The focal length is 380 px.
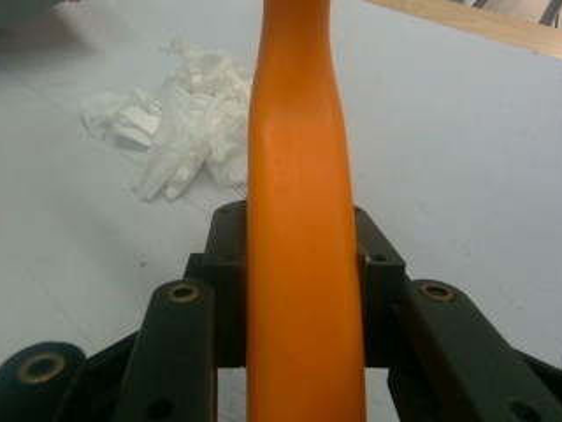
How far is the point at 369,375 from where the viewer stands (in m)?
0.18

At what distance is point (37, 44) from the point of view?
1.135 feet

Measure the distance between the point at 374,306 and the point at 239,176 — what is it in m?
0.17

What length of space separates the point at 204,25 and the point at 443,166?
26.2 cm

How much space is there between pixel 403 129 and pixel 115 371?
0.846ft

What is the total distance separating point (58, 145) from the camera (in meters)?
0.26

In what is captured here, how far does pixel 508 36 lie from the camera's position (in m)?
0.39

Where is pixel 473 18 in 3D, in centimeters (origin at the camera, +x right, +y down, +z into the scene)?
(20.0, -20.1, 41.2)

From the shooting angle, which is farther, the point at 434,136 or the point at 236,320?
the point at 434,136

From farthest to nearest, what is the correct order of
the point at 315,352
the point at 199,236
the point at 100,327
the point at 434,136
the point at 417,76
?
the point at 417,76, the point at 434,136, the point at 199,236, the point at 100,327, the point at 315,352

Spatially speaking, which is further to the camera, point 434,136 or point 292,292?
point 434,136

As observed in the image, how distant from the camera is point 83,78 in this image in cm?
31.4

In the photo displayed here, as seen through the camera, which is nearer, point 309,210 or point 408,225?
point 309,210

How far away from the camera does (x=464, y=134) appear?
0.904 feet

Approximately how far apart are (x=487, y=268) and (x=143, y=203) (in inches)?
7.84

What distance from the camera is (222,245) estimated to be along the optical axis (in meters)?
0.08

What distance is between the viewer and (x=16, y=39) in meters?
0.35

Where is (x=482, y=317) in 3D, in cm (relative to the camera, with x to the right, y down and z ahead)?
(3.4, 1.8, 6.7)

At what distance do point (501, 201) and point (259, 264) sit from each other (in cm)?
21.1

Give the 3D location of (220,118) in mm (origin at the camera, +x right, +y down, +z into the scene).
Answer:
(-39, -59, 241)

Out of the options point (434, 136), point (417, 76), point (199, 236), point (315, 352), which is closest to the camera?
point (315, 352)

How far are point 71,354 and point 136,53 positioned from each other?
13.39 inches

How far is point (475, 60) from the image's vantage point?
33.2 centimetres
